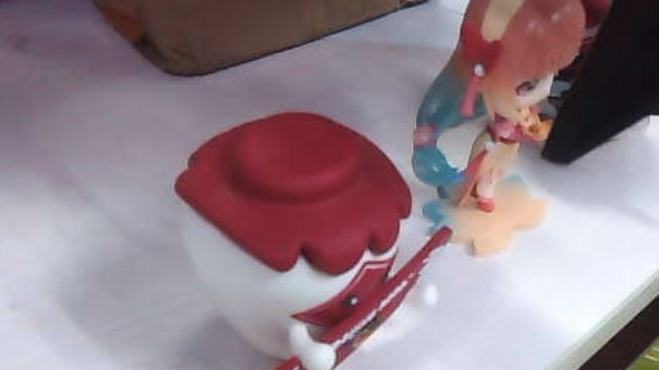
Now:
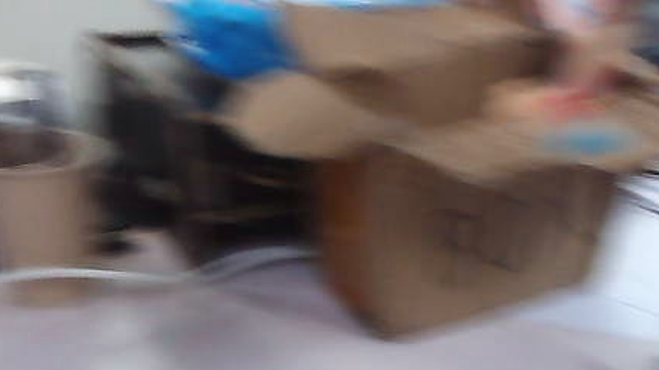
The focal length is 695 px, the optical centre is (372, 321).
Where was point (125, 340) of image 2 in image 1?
out of view
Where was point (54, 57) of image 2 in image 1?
out of view
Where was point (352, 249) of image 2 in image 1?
out of view
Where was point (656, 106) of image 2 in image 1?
out of view
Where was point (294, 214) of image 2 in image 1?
out of view
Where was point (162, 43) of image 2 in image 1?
out of view
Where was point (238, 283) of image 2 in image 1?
out of view
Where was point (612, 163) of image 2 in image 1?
out of view
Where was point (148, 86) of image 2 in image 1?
out of view
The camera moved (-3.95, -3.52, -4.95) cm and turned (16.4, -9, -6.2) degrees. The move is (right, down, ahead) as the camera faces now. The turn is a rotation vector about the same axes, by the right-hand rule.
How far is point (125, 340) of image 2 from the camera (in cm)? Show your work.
Match in image 1: out of view, so can't triangulate
Estimated depth ~ 40.9 cm
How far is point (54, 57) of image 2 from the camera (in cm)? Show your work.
Match in image 1: out of view, so can't triangulate
Estimated depth ~ 57.7 cm
